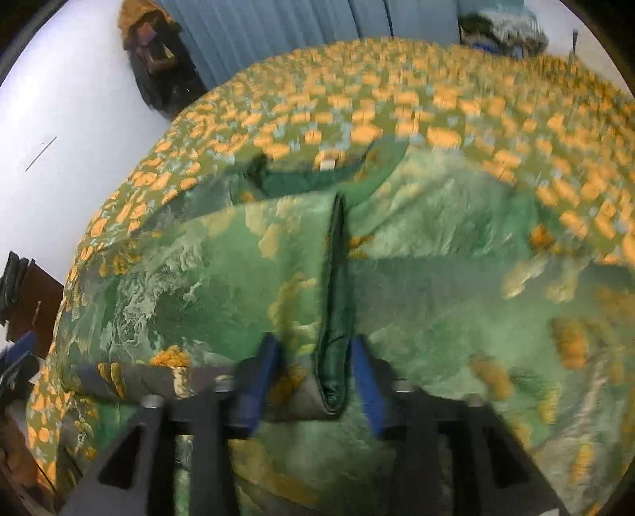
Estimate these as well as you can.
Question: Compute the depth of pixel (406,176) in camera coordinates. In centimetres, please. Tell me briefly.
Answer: Around 15.6 cm.

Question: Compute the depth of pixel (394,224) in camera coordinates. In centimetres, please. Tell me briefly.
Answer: Around 14.0 cm.

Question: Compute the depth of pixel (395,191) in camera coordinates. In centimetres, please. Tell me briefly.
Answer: Around 15.2 cm.

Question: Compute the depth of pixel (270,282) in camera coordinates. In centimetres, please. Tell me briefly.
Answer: Around 13.6 cm.

